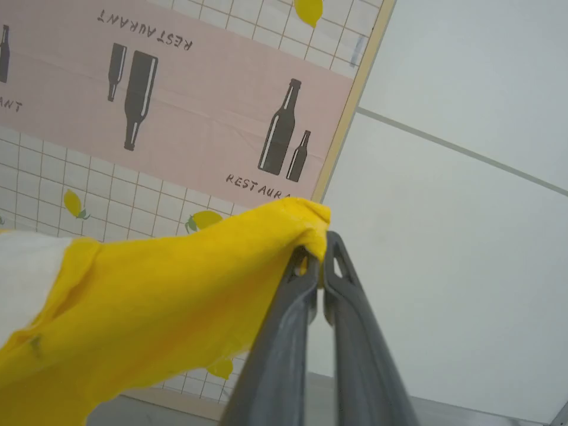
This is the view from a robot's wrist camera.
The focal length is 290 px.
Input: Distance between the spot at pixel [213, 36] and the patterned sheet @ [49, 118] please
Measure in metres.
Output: 0.361
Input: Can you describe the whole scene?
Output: A gripper is over a pale surface, with bright yellow fabric at its tip. Beneath the fabric is a sheet patterned with a grid, lemons and a pink band showing dark bottles and lettering. The right side is mostly a plain, light surface crossed by a thin seam.
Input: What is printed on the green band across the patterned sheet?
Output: The band is pink, with bottles and the word RESTAURANT.
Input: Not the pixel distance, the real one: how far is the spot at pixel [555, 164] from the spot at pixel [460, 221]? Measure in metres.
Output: 0.292
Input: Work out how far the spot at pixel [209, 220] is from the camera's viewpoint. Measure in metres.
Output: 0.639
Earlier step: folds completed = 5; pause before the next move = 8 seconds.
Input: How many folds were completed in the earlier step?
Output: 5 folds were completed.
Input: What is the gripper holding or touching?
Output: Yellow fabric.
